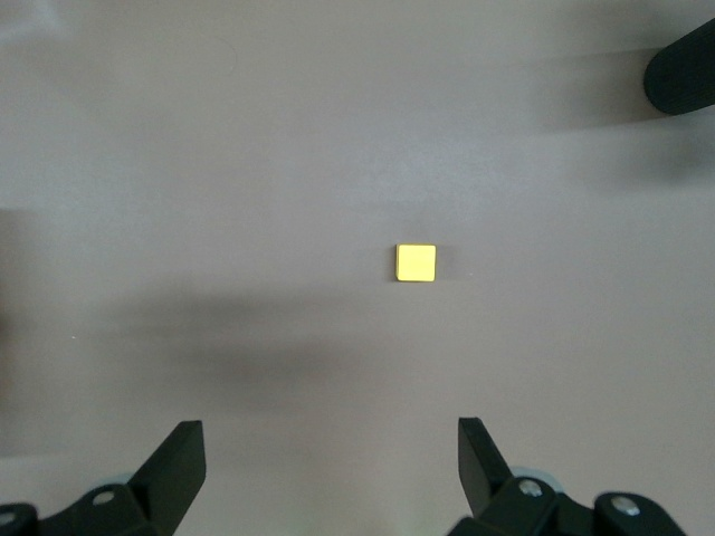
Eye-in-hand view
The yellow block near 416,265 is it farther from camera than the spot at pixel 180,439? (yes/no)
yes
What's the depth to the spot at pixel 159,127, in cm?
63.1 centimetres
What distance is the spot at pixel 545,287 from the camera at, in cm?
64.6 centimetres
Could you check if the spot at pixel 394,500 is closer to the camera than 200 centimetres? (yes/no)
yes
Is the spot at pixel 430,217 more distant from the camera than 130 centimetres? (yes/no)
no
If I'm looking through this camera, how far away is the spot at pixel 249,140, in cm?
63.1 centimetres
